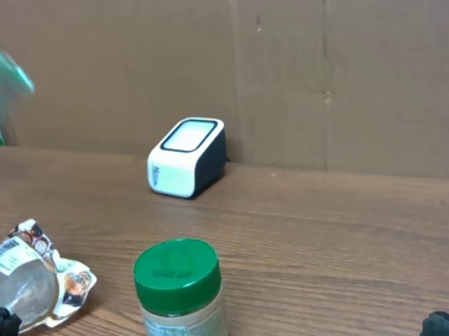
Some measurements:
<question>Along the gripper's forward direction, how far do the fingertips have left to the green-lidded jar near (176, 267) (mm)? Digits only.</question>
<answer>179</answer>
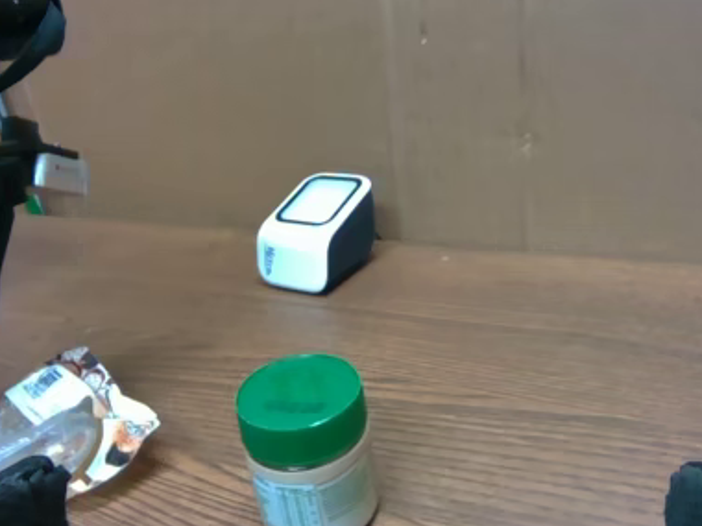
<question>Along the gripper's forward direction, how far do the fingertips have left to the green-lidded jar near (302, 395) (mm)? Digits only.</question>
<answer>179</answer>
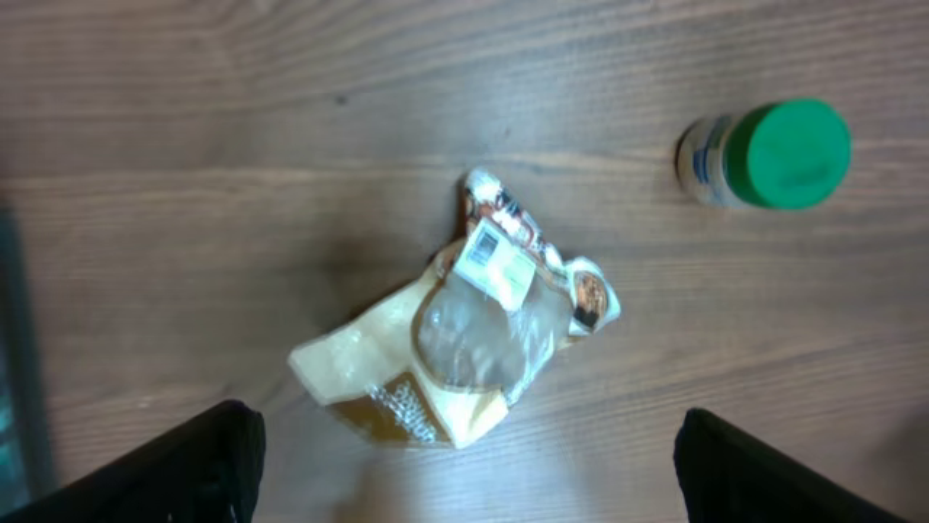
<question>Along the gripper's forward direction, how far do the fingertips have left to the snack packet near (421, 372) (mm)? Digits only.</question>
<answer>181</answer>
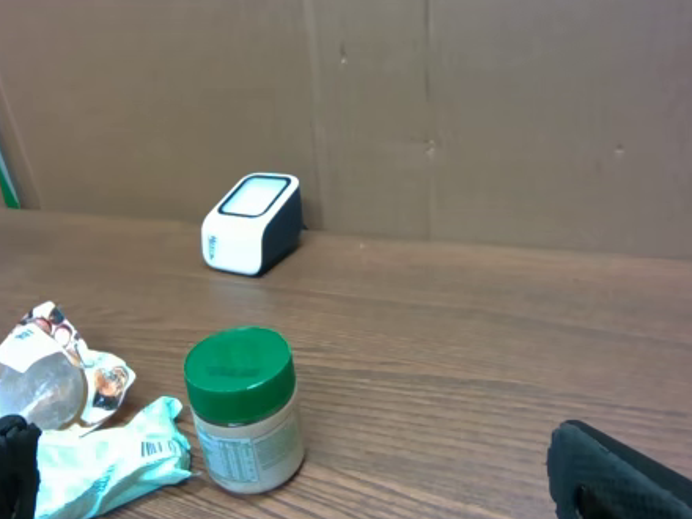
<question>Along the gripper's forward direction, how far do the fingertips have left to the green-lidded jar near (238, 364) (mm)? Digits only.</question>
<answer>178</answer>
